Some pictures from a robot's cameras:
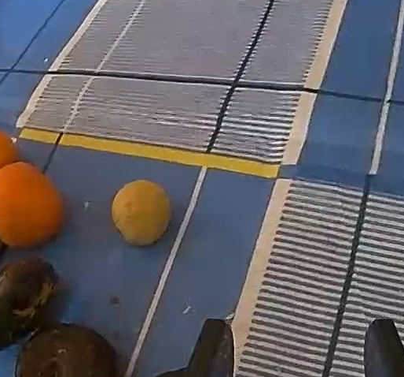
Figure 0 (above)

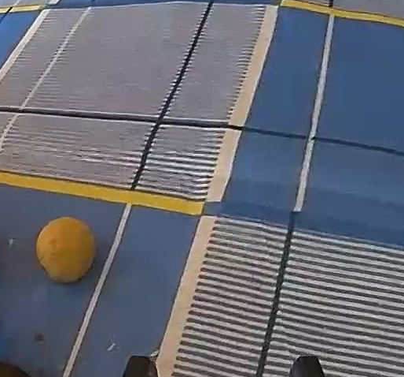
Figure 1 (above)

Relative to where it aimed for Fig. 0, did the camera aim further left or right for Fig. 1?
Right.
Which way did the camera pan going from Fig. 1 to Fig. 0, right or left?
Left.
